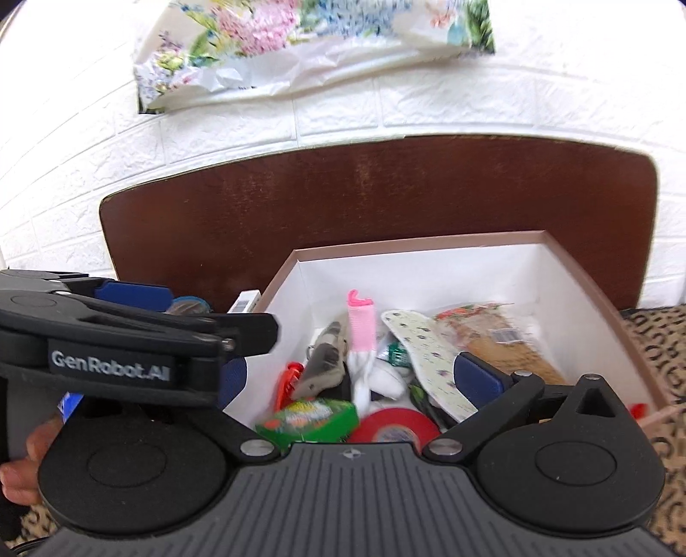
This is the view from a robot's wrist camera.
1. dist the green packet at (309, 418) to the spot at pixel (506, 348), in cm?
approx. 19.2cm
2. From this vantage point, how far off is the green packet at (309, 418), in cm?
approx. 22.7cm
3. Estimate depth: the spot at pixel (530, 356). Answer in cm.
approx. 26.0cm
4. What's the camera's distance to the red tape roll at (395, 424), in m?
approx. 0.242m
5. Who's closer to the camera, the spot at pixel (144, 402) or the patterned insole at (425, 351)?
the spot at pixel (144, 402)
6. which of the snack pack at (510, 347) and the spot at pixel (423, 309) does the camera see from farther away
the spot at pixel (423, 309)
